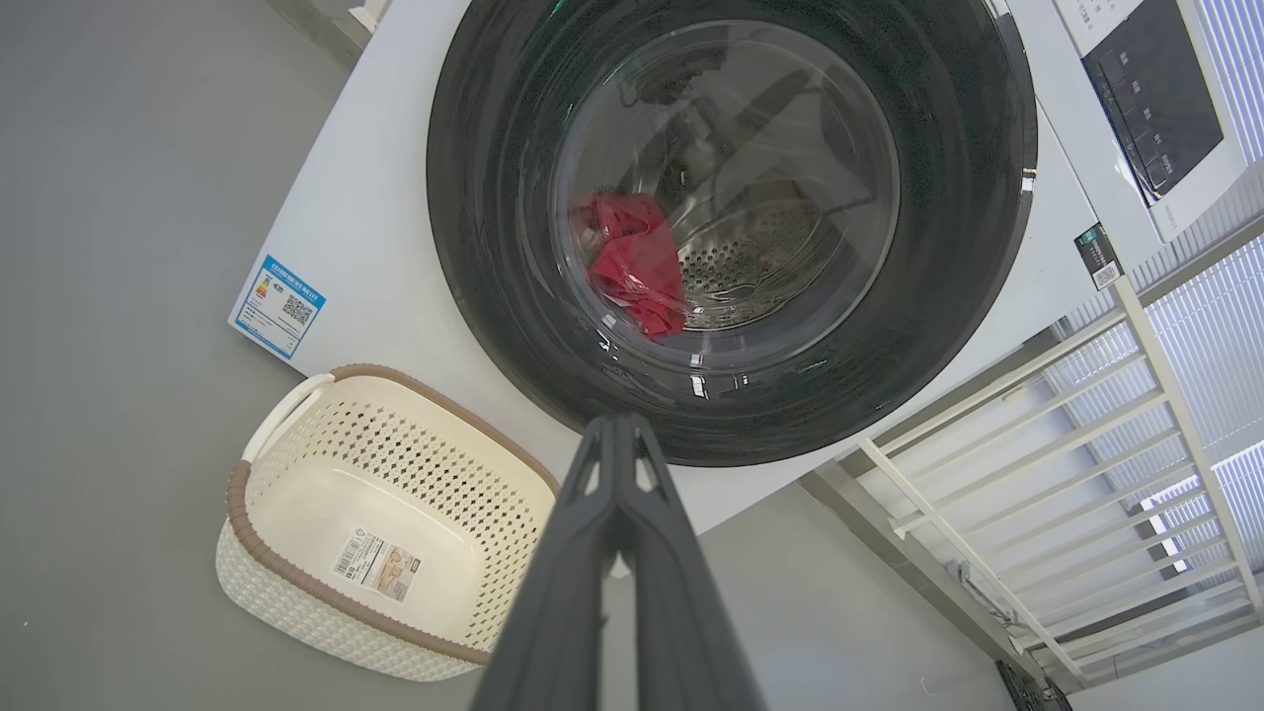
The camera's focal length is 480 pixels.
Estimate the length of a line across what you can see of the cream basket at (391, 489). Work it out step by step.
Physical span ≈ 22.7 cm
Opposite edges: (324, 651), (433, 391)
Apparent span = √((433 − 324)² + (651 − 391)²) = 282 px
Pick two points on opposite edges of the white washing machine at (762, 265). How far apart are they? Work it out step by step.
Physical span ≈ 78.5 cm
Opposite edges: (254, 265), (1129, 265)
Apparent span = 1129 − 254 = 875 px
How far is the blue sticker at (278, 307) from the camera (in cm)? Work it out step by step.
Physical span ≈ 6.2 cm
Opposite edges: (252, 290), (309, 327)
Apparent span = √((309 − 252)² + (327 − 290)²) = 68 px
Distance from the camera = focal length × physical span ÷ apparent span = 480 × 6.2 ÷ 68 = 43.8 cm
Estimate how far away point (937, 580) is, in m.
1.391
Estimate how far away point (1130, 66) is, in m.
0.329
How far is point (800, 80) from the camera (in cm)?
35.3
